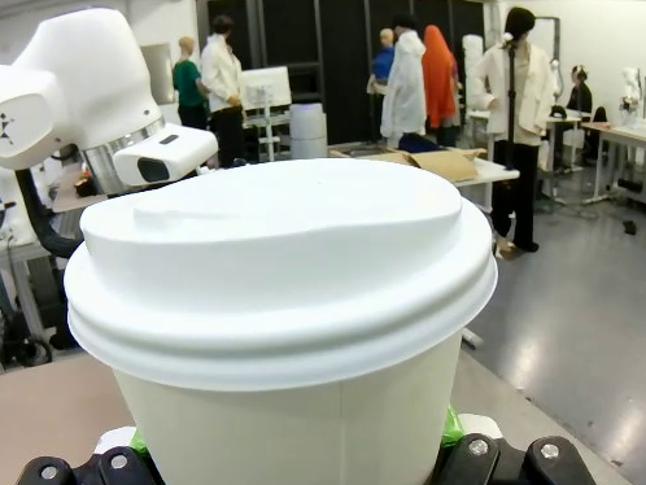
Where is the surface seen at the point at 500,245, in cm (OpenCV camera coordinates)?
(128.4, 1.5, 327.4)

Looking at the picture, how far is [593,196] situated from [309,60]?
425.6 cm

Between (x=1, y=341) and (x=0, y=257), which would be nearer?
(x=0, y=257)

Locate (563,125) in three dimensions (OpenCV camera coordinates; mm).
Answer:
(2504, -1225, 4387)

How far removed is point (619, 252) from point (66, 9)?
657.3cm

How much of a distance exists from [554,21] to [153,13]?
596.8 centimetres

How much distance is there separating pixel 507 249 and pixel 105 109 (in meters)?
3.259

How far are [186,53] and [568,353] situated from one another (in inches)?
168.15

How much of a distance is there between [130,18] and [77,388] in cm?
598.5

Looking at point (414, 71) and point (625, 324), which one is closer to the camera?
point (625, 324)

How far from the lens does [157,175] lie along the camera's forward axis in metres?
0.383

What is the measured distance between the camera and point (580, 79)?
517.9 cm

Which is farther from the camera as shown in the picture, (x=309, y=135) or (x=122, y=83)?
(x=309, y=135)

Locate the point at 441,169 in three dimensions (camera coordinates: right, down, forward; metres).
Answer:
(0.468, -0.289, 1.812)

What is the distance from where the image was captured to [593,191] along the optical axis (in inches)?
185.46

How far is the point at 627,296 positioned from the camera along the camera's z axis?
2614 mm

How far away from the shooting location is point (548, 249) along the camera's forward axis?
3.335 m

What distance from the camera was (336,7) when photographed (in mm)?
6418

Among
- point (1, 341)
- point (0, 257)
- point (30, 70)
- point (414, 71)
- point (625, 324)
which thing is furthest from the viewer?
point (414, 71)

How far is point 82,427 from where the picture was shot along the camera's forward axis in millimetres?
614

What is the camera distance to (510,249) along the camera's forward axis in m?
3.253

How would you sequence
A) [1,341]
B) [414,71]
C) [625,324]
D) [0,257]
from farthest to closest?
[414,71] > [625,324] > [1,341] > [0,257]

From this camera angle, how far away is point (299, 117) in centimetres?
452.8
